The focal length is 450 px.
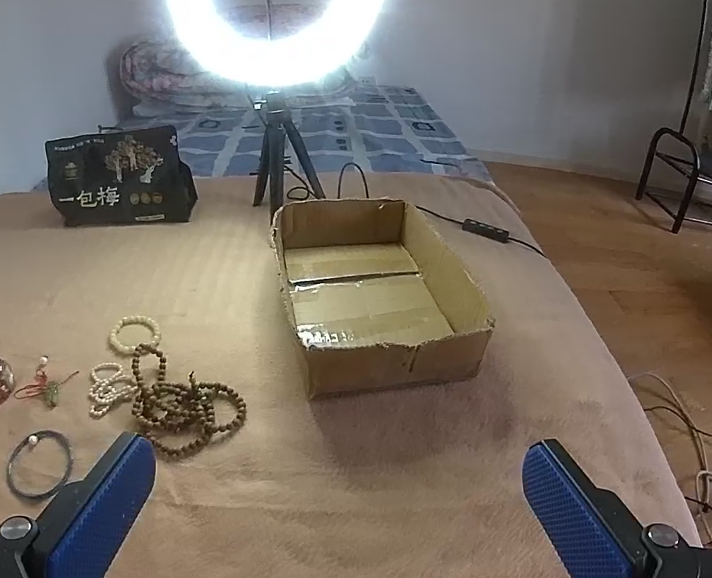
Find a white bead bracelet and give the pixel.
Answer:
(135, 333)

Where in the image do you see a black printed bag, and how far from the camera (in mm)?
(117, 186), 585 mm

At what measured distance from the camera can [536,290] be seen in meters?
0.53

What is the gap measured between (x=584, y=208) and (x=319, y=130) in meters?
1.12

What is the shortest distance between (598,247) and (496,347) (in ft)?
3.73

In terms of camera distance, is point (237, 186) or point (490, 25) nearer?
point (237, 186)

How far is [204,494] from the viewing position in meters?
0.29

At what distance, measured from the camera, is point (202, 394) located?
0.36m

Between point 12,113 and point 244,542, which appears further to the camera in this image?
point 12,113

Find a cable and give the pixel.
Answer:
(475, 227)

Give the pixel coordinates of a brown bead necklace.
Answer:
(186, 411)

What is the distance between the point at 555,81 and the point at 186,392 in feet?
6.43

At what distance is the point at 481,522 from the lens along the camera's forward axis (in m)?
0.28

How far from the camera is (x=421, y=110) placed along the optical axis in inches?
52.76

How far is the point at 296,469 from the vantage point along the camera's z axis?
0.31m

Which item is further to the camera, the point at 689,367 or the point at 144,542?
the point at 689,367

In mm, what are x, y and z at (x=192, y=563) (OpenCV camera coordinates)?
(-108, 184, 243)

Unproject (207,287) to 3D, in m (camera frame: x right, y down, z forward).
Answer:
(-0.171, -0.003, 0.492)

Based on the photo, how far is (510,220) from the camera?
68.6 centimetres

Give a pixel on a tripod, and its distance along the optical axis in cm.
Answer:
[275,120], 54.5 cm

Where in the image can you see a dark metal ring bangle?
[39, 464]

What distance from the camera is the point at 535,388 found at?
38.9 cm

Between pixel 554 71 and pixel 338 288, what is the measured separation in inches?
68.91
